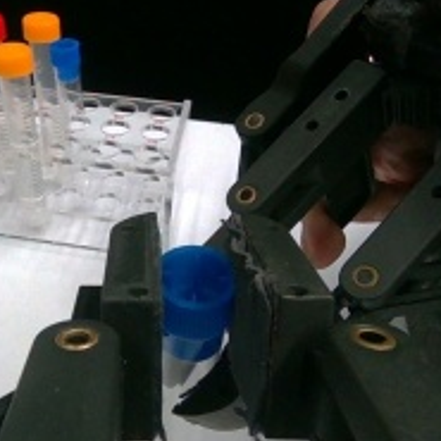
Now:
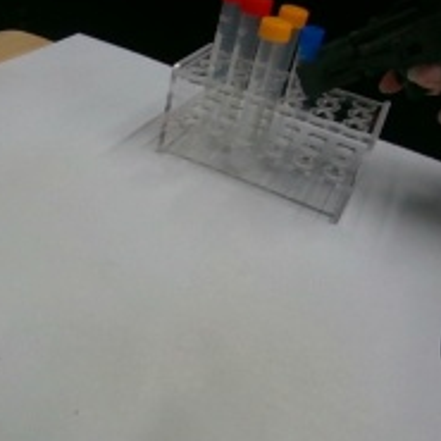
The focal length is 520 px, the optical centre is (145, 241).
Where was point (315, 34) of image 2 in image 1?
[69, 50]
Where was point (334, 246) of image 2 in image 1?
hidden
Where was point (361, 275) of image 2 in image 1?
hidden
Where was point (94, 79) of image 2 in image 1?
out of view
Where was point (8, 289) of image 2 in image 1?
out of view
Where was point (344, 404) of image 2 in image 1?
out of view
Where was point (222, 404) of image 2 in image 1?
out of view
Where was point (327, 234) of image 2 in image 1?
hidden
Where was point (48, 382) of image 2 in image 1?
out of view
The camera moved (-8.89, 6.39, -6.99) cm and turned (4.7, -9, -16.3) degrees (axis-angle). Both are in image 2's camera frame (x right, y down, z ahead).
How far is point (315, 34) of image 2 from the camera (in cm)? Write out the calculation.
Match in image 1: (69, 50)
Lens distortion: small
Without the rotation = (69, 50) rotated by (-4.7, 9, 16.3) degrees = (200, 95)
Shift in x = 200 - 315 = -115 px
Pixels from centre = 200 - 145 = 55 px
Depth = (focal length * move right - pixels from centre * move ahead) / shift = (520 * (-8.89) - 55 * (-6.99)) / (-115) = (-4622.8 - (-384.45)) / (-115) = -4238.35 / (-115) = 36.9 cm
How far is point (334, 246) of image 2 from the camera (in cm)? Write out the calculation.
Match in image 1: hidden, so can't triangulate
Depth ≈ 36.6 cm
